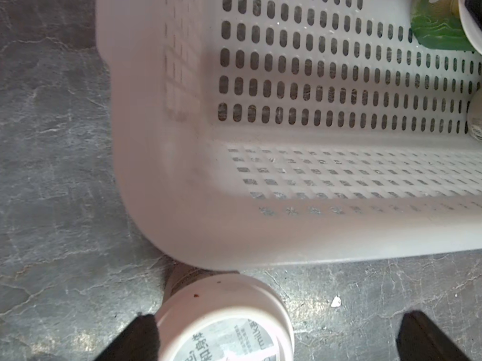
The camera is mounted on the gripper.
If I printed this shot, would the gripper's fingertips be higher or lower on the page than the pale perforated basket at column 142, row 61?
lower
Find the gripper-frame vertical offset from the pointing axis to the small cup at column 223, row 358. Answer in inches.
2.5 inches down
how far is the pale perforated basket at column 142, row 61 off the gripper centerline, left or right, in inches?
1.6 inches left
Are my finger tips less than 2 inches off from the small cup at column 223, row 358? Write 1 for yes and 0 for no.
0
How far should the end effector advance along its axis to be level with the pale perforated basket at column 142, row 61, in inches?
1.3 inches
